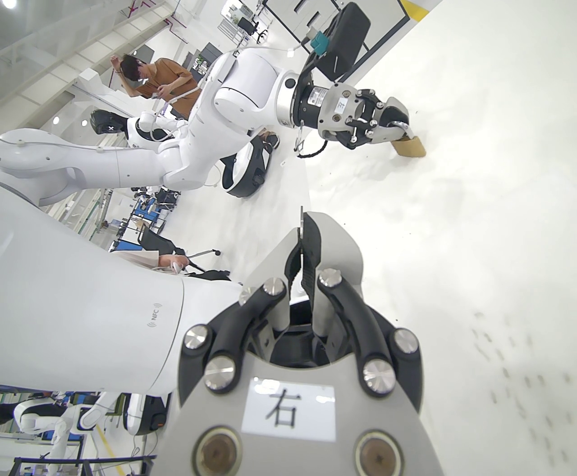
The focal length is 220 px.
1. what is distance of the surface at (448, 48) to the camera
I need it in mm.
336 millimetres
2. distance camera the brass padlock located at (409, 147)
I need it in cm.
30.8 centimetres
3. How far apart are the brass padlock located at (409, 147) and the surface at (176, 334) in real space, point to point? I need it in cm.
46.5 centimetres
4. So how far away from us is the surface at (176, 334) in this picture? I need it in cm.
34.6 centimetres
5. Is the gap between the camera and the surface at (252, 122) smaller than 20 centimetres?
Nope
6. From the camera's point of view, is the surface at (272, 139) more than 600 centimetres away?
Nope
